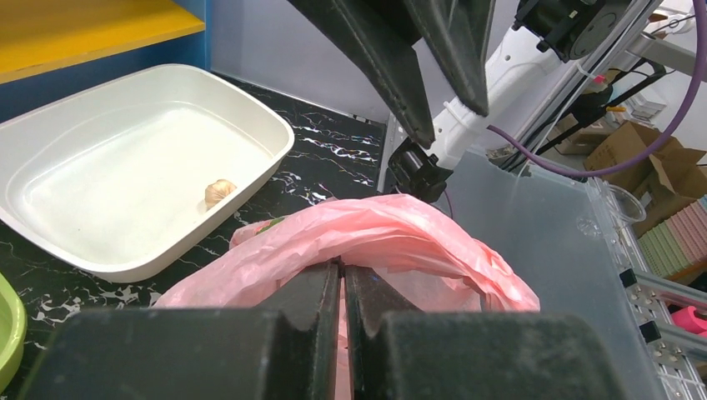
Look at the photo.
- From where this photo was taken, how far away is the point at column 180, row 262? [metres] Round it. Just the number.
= 0.47
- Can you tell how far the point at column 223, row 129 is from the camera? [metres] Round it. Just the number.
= 0.64
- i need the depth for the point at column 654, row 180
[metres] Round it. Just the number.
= 2.09
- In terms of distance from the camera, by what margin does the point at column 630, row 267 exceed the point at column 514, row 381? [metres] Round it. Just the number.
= 0.68
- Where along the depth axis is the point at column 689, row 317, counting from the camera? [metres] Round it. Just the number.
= 0.65
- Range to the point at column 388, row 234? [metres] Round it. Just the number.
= 0.10
